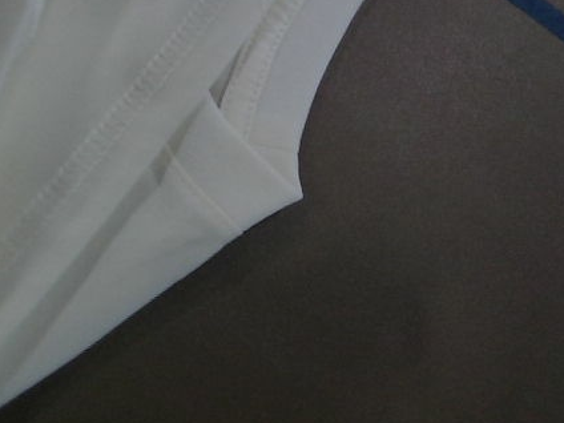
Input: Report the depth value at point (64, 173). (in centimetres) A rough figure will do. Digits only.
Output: 18
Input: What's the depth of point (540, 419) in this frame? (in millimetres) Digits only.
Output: 211
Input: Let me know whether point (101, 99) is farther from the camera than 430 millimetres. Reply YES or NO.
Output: NO
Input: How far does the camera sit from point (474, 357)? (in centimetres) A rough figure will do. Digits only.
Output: 21
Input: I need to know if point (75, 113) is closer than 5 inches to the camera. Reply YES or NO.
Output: NO
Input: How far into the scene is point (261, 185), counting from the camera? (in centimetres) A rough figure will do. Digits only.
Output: 19
